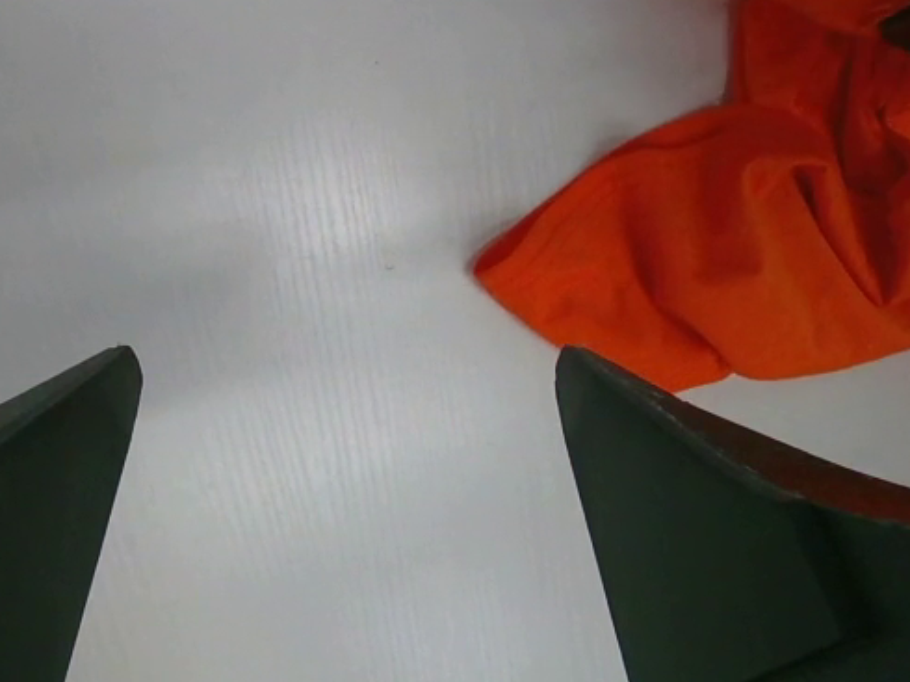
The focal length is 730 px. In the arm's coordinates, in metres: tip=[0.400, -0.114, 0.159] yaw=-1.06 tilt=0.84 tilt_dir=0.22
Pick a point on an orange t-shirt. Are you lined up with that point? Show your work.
Orange t-shirt: at (766, 242)
Spot straight below the gripper: (238, 293)
Gap right in the image ≈ 0.224 m
Gap up in the image ≈ 0.018 m
Image right, in the arm's axes = (cos(yaw), sin(yaw)) = (cos(-1.06), sin(-1.06)) = (0.489, -0.872)
Image up, in the arm's axes = (-sin(yaw), cos(yaw)) = (0.872, 0.489)
Move = gap right × image right + gap up × image up = 0.224 × (0.489, -0.872) + 0.018 × (0.872, 0.489) = (0.125, -0.187) m
Target = tip + move = (0.400, -0.114) + (0.125, -0.187) = (0.525, -0.301) m
Length of the move = √(0.125² + (-0.187)²) = 0.225 m
Lined up (within 0.02 m)? 0.225 ≥ 0.02, so no
